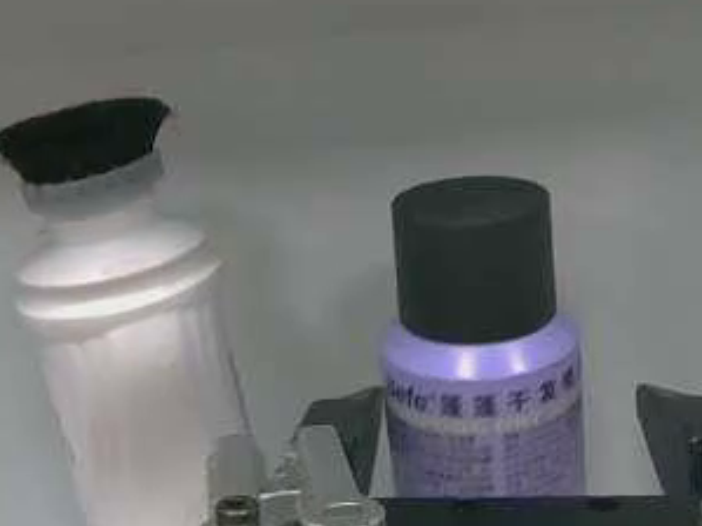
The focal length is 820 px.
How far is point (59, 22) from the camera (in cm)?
19.0
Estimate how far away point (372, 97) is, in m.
0.206
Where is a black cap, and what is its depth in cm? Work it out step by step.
Position in the image: (73, 144)
Edges: (6, 160), (163, 121)
Span in pixels = sqrt((163 - 6)**2 + (160 - 121)**2) = 162 px
Real span ~ 2.8 cm
Depth = focal length * real span / span in pixels = 820 * 2.8 / 162 = 14.2 cm
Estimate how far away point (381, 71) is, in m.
0.205
